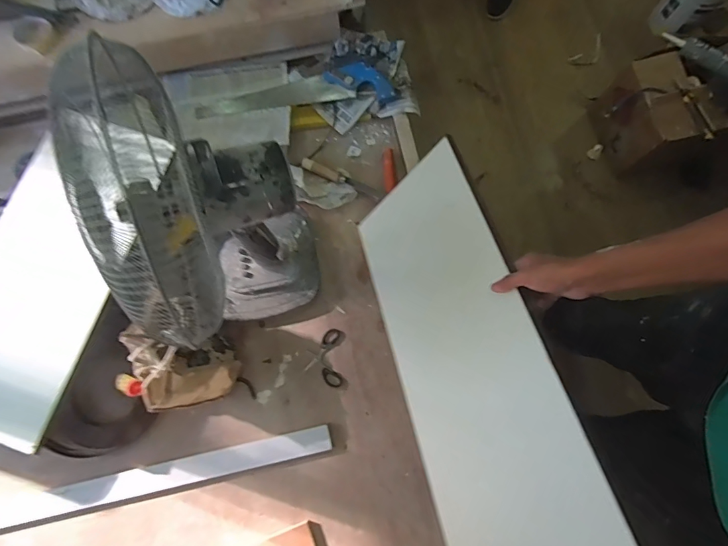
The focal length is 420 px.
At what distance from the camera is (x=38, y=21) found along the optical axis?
950 millimetres

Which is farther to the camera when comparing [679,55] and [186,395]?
[679,55]

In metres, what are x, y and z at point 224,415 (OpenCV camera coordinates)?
(-0.317, 0.324, 0.952)

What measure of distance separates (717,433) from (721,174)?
4.292 ft

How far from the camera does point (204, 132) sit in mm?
1077

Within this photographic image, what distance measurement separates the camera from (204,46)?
99.8 cm

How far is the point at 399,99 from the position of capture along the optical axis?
3.420 feet

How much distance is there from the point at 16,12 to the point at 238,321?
870mm

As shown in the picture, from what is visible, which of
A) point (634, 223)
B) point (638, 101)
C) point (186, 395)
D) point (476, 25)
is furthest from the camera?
point (476, 25)

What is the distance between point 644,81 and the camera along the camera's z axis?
1.231 m

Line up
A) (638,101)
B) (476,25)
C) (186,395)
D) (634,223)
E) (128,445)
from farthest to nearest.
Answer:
(476,25) → (634,223) → (638,101) → (128,445) → (186,395)

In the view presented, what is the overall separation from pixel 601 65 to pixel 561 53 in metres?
0.150

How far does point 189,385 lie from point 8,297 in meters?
0.471

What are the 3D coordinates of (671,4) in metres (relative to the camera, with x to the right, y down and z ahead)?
(1.056, -0.924, 1.440)

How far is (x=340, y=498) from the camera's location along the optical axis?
2.983ft

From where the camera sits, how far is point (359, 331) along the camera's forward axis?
0.986 metres

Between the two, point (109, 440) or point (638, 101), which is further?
point (638, 101)

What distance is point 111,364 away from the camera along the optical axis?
96.1cm

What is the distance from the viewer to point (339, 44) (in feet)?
3.476

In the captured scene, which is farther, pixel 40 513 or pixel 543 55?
pixel 543 55

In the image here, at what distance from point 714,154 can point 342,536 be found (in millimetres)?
1592

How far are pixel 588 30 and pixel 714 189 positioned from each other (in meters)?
0.714

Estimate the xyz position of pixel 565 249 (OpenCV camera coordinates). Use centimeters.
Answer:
(67.2, -7.8, 139.4)
